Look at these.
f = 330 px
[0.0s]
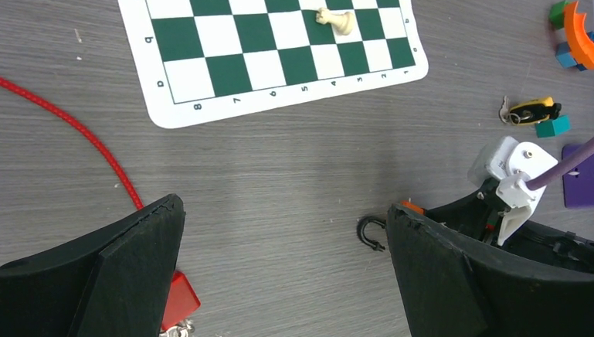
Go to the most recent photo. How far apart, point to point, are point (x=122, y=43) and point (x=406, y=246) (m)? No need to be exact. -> 0.27
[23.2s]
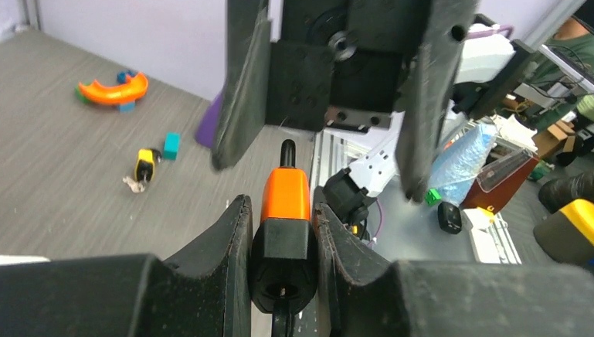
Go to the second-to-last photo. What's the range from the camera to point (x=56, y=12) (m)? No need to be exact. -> 0.25
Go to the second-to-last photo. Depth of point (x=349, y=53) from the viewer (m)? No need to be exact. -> 0.37
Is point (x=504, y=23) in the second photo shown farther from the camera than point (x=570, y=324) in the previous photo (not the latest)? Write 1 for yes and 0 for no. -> 1
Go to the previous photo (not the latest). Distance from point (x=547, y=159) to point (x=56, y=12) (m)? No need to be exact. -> 0.39
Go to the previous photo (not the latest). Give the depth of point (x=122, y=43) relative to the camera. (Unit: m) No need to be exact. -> 0.27
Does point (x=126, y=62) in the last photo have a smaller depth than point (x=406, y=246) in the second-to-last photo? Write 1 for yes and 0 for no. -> 0
